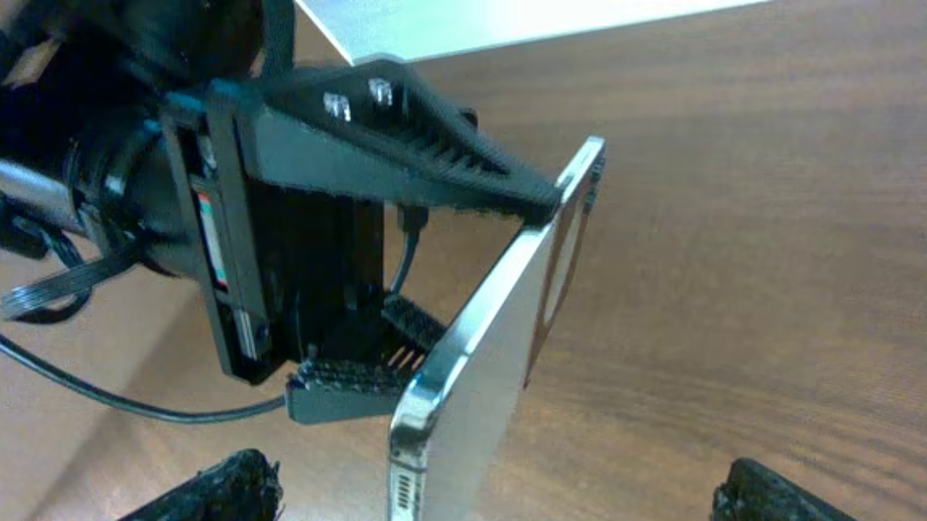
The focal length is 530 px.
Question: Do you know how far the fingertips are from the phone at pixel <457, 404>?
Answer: 16 mm

